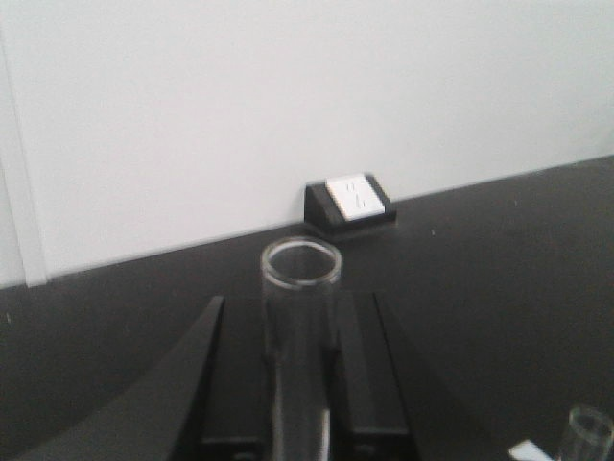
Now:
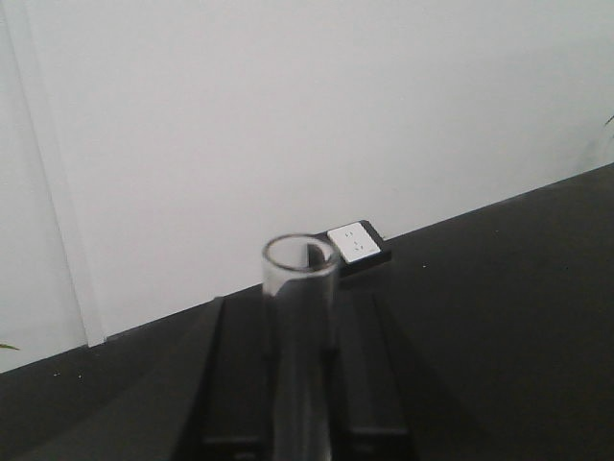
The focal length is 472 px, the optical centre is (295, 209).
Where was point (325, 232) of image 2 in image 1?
[324, 181]
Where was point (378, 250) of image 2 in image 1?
[382, 210]
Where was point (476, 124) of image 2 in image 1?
[503, 81]
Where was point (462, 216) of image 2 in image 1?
[475, 185]
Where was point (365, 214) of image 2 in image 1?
[369, 169]
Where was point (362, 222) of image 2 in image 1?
[366, 174]
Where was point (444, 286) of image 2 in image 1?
[457, 255]
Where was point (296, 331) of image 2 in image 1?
moved
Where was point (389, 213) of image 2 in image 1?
[397, 172]
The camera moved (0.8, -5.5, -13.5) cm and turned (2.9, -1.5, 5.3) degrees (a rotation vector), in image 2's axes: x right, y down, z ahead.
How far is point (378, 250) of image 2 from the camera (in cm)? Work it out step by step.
Same point in image 1: (382, 210)
Lens distortion: small
Without the rotation = (382, 210) rotated by (-2.9, 1.5, -5.3) degrees = (396, 225)
Shift in y = 225 - 250 = -25 px
Pixels from centre = 225 - 209 = 16 px
Depth = (focal length * move down - pixels from centre * move ahead) / shift = (472 * (-5.5) - 16 * (-13.5)) / (-25) = (-2596 - (-216)) / (-25) = -2380 / (-25) = 95.2 cm
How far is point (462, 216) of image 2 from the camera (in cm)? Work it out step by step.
Same point in image 1: (475, 185)
Lens distortion: small
Without the rotation = (475, 185) rotated by (-2.9, 1.5, -5.3) degrees = (487, 192)
Shift in x = 487 - 462 = 25 px
Pixels from centre = 487 - 295 = 192 px
Depth = (focal length * move right - pixels from centre * move ahead) / shift = (472 * 0.8 - 192 * (-13.5)) / 25 = (377.6 - (-2592)) / 25 = 2969.6 / 25 = 118.8 cm
